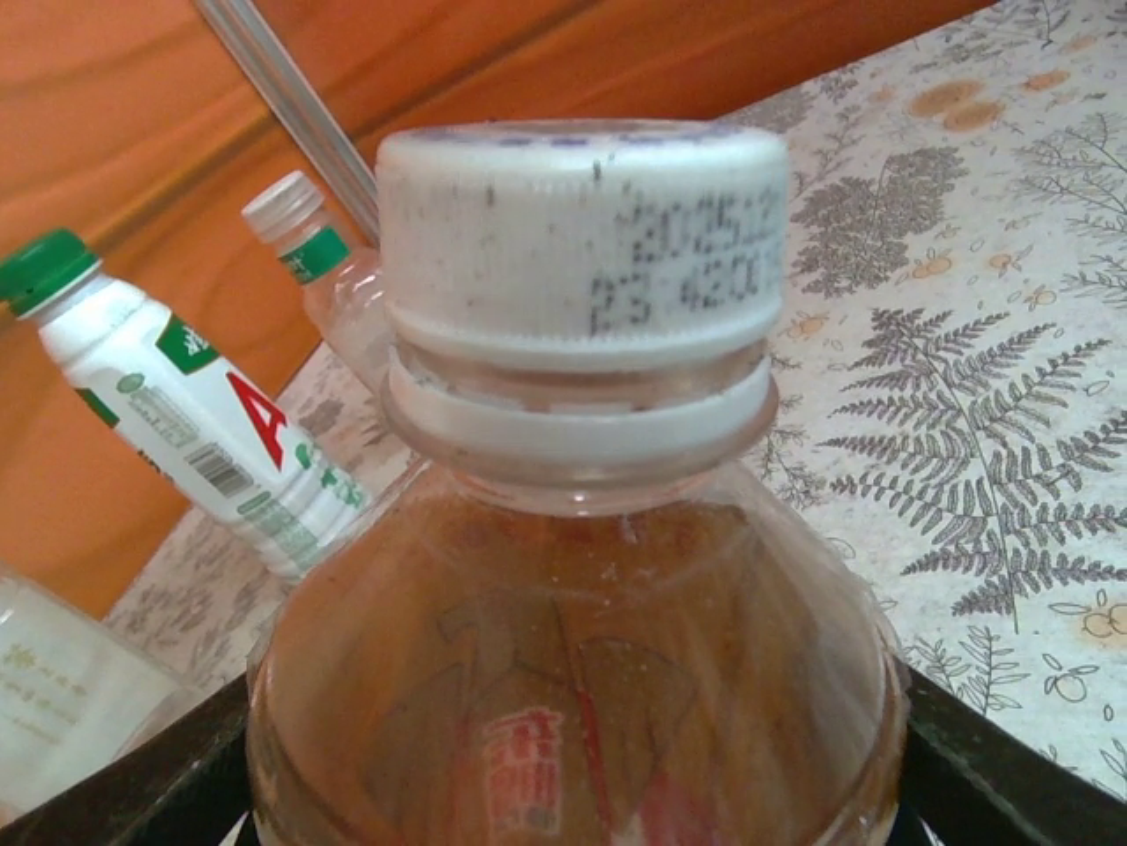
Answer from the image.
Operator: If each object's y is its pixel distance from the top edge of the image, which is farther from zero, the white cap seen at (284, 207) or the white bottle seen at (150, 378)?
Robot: the white bottle
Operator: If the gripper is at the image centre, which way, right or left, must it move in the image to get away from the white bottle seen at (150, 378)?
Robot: right
